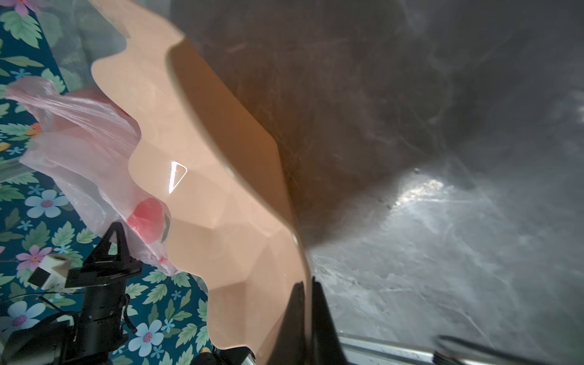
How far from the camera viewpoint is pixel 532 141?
0.072 m

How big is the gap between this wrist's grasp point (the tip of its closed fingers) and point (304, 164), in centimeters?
7.6

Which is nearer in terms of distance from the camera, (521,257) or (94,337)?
(521,257)

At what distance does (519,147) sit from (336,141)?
76 millimetres

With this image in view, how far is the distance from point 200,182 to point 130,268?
0.322 meters

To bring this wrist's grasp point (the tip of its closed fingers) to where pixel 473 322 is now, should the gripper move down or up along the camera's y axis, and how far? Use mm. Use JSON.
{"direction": "down", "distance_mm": 30}

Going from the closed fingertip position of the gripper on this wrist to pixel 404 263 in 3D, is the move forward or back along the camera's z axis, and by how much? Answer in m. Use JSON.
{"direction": "forward", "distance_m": 0.036}

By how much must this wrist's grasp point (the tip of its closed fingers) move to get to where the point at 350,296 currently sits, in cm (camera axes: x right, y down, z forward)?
(4.2, 5.0, 8.8)

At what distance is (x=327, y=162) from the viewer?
0.427 ft

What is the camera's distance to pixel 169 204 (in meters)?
0.212

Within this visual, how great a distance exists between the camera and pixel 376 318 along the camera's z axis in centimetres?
17.3

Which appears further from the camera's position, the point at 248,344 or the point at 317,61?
the point at 248,344

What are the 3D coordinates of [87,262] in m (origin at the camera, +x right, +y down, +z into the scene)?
(-0.383, 0.142, 0.360)

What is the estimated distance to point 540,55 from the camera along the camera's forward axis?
0.206ft

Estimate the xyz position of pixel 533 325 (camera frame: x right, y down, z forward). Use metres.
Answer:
(0.112, 0.069, 0.100)

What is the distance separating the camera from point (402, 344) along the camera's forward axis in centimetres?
16.9

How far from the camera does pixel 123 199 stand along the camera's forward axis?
0.233 metres

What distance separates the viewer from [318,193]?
5.80 inches

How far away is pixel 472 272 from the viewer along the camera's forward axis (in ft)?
0.350

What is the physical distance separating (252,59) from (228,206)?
0.408 ft

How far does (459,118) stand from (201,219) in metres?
0.225

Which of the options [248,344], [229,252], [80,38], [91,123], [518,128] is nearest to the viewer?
[518,128]

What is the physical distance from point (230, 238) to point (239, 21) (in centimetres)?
16.6

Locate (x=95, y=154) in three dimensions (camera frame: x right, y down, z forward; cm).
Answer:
(-22.7, -2.3, 22.2)

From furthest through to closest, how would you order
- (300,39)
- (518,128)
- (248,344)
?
(248,344) > (300,39) > (518,128)

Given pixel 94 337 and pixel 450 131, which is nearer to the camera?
pixel 450 131
